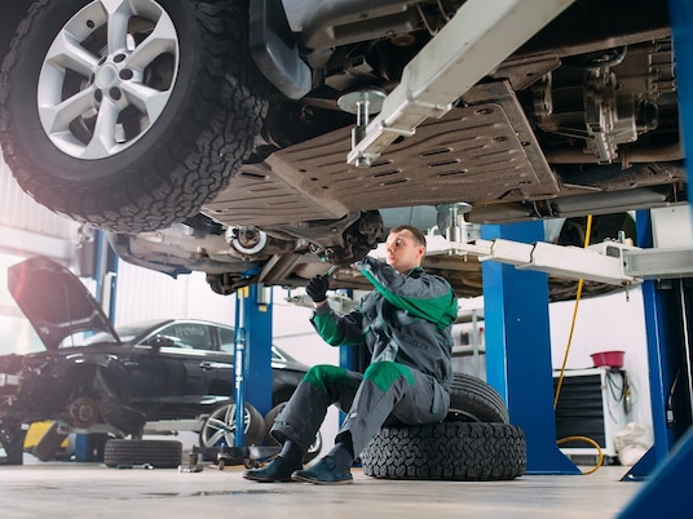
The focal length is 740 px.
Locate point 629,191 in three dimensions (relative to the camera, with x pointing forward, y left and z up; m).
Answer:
(2.92, -1.10, 0.26)

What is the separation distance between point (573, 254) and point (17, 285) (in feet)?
13.1

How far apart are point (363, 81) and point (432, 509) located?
3.65 ft

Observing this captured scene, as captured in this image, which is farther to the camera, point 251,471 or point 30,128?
point 251,471

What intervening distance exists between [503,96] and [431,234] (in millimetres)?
2068

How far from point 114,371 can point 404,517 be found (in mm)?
4976

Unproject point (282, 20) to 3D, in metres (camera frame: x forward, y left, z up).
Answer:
(1.84, 0.16, 0.59)

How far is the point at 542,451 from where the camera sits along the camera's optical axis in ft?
14.0

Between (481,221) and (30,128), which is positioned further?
(481,221)

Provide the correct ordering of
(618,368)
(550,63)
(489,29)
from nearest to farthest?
1. (489,29)
2. (550,63)
3. (618,368)

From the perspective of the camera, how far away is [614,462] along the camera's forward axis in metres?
6.87

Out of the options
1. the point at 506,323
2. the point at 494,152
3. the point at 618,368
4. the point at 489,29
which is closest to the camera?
the point at 489,29

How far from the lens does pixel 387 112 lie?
1729mm

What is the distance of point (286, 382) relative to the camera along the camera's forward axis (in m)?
6.81

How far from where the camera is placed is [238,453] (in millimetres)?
4963

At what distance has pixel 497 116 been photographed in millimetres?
2164

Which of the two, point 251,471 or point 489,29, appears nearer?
point 489,29

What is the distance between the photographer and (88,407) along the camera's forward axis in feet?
19.4

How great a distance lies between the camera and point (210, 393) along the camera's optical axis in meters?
6.54

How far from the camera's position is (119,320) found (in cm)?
1314

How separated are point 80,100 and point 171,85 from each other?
0.30m

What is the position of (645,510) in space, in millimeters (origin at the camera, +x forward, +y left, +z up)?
(770, -306, -257)

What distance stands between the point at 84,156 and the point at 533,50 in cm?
119
